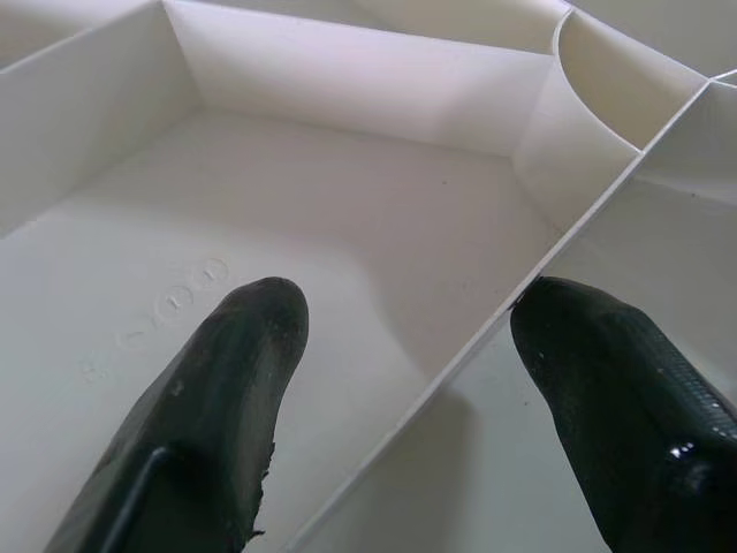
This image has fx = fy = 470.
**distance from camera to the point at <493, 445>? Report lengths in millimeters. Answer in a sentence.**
It's roughly 103 mm from the lens.

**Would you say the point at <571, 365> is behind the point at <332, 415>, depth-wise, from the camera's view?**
nope

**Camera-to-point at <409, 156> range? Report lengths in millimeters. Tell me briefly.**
Looks like 166 mm.

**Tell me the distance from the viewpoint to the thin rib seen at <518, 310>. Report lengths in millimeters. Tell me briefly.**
Around 96 mm.

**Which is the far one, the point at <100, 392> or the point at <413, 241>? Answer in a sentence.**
The point at <413, 241> is deeper.

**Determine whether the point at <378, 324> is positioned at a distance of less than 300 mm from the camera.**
yep

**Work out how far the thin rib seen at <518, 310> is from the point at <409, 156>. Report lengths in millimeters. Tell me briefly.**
Around 87 mm.

